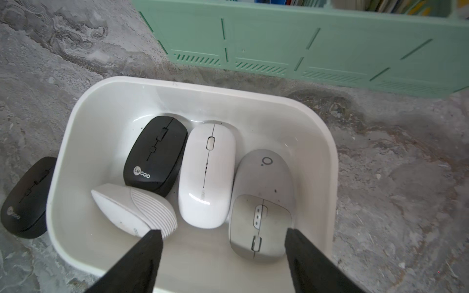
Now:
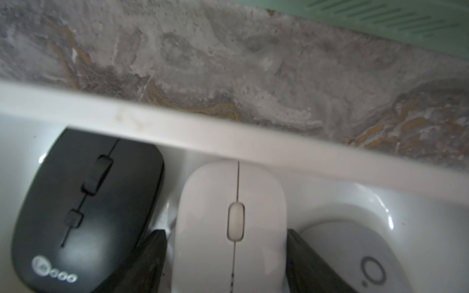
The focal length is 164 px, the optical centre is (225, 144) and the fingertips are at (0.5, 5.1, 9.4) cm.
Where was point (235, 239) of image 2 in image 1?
[209, 149]
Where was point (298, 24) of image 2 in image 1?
[236, 73]
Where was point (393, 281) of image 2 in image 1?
[275, 163]
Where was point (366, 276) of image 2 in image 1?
[263, 162]
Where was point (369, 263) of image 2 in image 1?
[266, 158]
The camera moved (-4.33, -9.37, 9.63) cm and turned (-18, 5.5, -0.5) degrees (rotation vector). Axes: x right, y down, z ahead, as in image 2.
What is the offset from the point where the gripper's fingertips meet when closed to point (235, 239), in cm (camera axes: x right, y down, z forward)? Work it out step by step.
Same point in image 1: (209, 149)
Lens distortion: small
With the camera's turn undone = (209, 149) rotated by (18, -5.5, 0.5) degrees = (192, 96)
Parallax in y = 96 − 239 = -143 px
Pixels from centre = 96 − 144 = -48 px
Depth = (focal length × move down − pixels from centre × move ahead) ÷ parallax = (164 × (-9.37) − (-48) × 9.63) ÷ (-143) = (-1536.68 − (-462.24)) ÷ (-143) = -1074.44 ÷ (-143) = 7.5 cm
Right of the camera ≈ 0.5 cm
Down from the camera ≈ 4.1 cm
Offset = (right, down, depth) − fingertips = (0.5, 4.1, 7.5) − (0.5, 5.1, 9.4) = (0.0, -1.0, -1.9) cm
Between the fingers? maybe
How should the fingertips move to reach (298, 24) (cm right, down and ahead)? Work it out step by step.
Same point in image 1: (236, 73)
Lens distortion: small
With the camera's turn undone = (236, 73) rotated by (18, -5.5, 0.5) degrees = (222, 0)
Parallax in x = 222 − 298 = -76 px
Pixels from centre = 222 − 225 = -3 px
Depth = (focal length × move right − pixels from centre × move ahead) ÷ parallax = (164 × (-4.33) − (-3) × 9.63) ÷ (-76) = (-710.12 − (-28.89)) ÷ (-76) = -681.23 ÷ (-76) = 9.0 cm
Right of the camera ≈ 4.0 cm
Down from the camera ≈ -6.1 cm
Offset = (right, down, depth) − fingertips = (4.0, -6.1, 9.0) − (0.5, 5.1, 9.4) = (3.5, -11.2, -0.4) cm
Between the fingers? no
